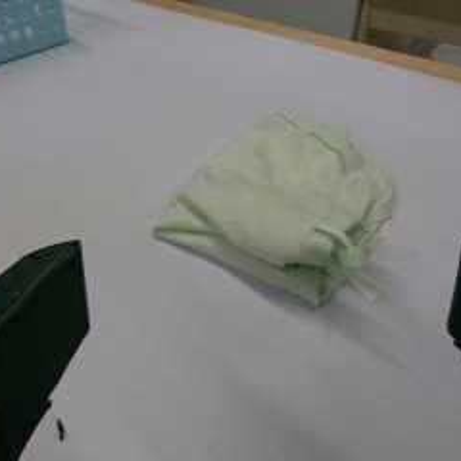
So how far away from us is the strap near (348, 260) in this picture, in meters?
0.173m
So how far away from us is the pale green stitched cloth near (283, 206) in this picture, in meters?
0.197m
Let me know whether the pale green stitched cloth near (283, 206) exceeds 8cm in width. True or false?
true
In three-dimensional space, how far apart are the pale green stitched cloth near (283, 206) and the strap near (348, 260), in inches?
1.6in
